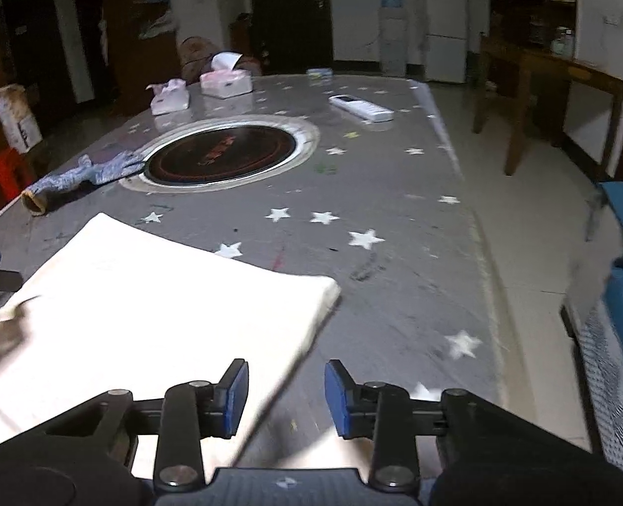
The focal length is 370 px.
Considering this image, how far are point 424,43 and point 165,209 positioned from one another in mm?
4464

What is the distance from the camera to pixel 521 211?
1665 millimetres

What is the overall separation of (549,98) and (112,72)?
4260 millimetres

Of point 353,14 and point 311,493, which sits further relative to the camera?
point 353,14

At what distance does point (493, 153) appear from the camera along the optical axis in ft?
7.349

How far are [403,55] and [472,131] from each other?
2202 millimetres

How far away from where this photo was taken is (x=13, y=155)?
150.8 cm

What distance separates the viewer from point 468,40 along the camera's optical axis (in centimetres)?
368.5

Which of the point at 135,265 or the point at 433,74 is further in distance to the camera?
the point at 433,74

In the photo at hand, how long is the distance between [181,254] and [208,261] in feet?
0.104

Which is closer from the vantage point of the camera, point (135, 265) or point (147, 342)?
point (147, 342)

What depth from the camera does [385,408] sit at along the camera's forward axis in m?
0.082

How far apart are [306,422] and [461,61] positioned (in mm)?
4663

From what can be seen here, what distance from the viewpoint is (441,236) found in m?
0.337

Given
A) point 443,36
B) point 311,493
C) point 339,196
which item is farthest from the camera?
point 443,36

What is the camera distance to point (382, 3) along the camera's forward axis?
3.799 m

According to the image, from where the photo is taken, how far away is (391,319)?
25.7cm

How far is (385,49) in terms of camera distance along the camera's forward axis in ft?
13.514

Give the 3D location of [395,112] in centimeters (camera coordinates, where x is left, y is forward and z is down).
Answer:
(-16.2, 65.9, -26.9)

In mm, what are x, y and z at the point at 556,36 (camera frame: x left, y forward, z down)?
(-1770, 1849, -1566)

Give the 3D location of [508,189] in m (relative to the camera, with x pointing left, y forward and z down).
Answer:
(-1.113, 1.852, -0.374)

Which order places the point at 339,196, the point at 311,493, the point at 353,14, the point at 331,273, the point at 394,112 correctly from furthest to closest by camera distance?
1. the point at 353,14
2. the point at 394,112
3. the point at 339,196
4. the point at 331,273
5. the point at 311,493
